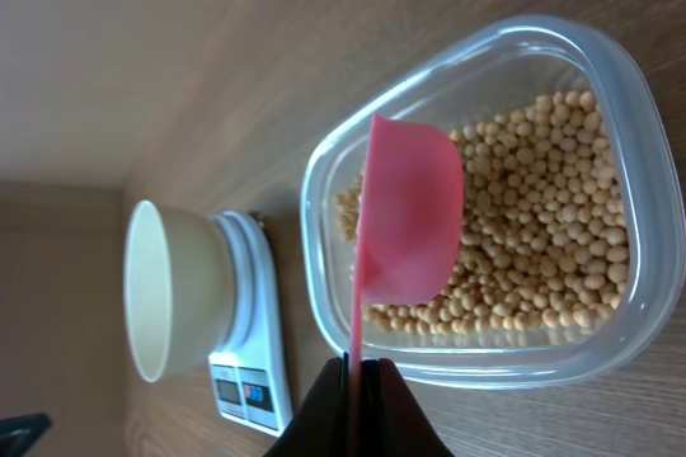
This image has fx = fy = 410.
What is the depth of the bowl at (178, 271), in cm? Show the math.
Real span ≈ 13.9 cm
Edges: (176, 210), (182, 371)
Span in the image = sqrt((182 - 176)^2 + (371 - 210)^2) = 161 px
Distance = focal length * real span / span in the image = 410 * 13.9 / 161 = 35.4 cm
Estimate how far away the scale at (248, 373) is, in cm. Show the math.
Real span ≈ 21.4 cm
Edges: (229, 212), (255, 428)
Span in the image = sqrt((255 - 229)^2 + (428 - 212)^2) = 218 px
Distance = focal length * real span / span in the image = 410 * 21.4 / 218 = 40.2 cm
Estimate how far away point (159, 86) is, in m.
0.65
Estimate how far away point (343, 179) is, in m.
0.22
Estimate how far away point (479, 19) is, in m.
0.22
